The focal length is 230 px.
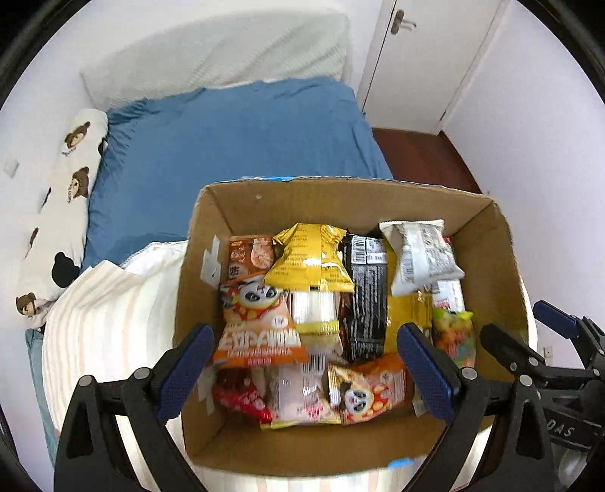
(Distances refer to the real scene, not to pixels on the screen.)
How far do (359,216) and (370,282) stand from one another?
0.238 feet

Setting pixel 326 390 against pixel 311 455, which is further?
pixel 326 390

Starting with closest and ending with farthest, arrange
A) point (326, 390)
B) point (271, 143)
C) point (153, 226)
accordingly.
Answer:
point (326, 390) < point (153, 226) < point (271, 143)

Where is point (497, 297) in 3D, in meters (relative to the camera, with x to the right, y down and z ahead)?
(0.234, 0.048, 0.202)

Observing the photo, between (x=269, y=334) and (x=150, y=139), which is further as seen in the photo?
(x=150, y=139)

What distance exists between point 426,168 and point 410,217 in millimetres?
1574

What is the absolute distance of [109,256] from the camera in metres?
0.396

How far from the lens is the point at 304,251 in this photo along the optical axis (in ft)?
0.702

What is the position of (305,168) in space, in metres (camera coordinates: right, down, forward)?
(0.010, -0.298, 0.736)

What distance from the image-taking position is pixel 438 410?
0.063 meters

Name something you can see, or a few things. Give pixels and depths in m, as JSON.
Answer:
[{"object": "yellow bag", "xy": [310, 257], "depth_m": 0.212}, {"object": "blue sheet", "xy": [235, 136], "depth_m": 0.795}, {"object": "orange panda packet", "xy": [257, 326], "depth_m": 0.189}, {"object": "cardboard box", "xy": [488, 242], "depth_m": 0.219}, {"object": "pale striped cover", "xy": [110, 303], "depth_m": 0.233}, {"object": "black wrapper", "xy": [367, 303], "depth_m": 0.234}]

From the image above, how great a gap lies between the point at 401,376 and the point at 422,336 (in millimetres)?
143

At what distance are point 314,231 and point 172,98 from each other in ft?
4.077

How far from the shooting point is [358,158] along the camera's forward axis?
2.510ft

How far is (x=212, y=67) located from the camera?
0.833 metres

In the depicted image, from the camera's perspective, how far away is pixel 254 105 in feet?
2.846

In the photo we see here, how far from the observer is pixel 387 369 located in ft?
0.660

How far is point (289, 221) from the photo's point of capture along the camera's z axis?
25.3 cm
